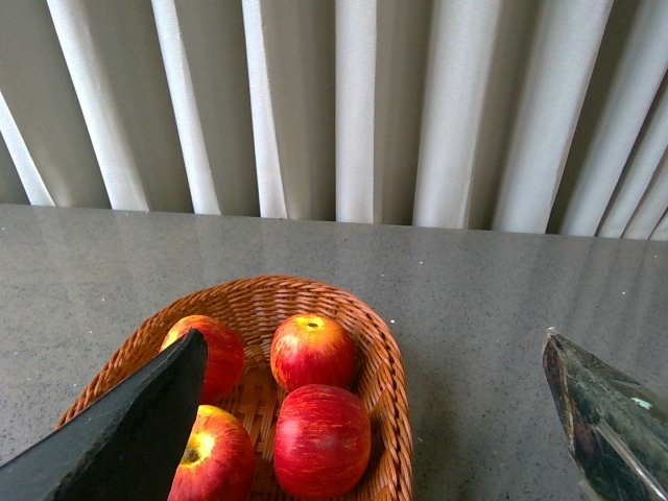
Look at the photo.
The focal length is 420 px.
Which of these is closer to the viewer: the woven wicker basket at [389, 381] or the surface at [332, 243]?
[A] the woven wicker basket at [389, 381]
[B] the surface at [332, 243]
A
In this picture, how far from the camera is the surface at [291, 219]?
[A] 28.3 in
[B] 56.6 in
A
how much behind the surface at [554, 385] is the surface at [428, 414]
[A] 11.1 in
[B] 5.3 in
A
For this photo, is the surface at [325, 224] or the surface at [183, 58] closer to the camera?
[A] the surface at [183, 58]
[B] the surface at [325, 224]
A
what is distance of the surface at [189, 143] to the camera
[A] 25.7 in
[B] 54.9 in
A
